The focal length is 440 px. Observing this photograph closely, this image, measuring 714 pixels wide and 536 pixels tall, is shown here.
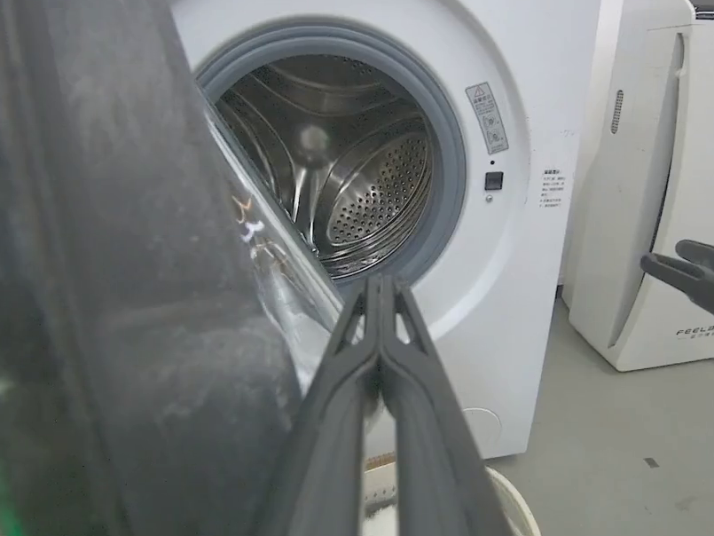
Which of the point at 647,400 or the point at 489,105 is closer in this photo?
the point at 489,105

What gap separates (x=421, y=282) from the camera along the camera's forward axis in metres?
0.550

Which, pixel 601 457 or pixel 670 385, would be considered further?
pixel 670 385

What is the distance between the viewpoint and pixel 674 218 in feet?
2.294

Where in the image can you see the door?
[74, 264]

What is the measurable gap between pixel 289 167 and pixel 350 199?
0.134 m

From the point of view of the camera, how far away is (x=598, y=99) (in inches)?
36.21

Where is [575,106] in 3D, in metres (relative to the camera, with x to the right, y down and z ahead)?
(0.241, -0.180, 0.457)

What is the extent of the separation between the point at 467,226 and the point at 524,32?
220 millimetres

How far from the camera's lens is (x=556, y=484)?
660 mm

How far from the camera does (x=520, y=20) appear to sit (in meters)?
0.419

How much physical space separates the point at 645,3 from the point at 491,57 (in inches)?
17.69

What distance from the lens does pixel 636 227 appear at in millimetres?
763

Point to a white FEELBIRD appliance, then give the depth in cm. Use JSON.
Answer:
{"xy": [712, 176], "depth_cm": 66.6}

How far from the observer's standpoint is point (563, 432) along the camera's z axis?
29.58 inches

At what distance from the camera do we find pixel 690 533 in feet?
1.846

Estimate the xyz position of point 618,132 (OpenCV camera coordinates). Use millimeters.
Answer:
(495, -257, 776)

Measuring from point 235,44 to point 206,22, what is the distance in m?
0.032

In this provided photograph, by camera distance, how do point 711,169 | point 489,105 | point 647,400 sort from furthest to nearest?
point 647,400, point 711,169, point 489,105
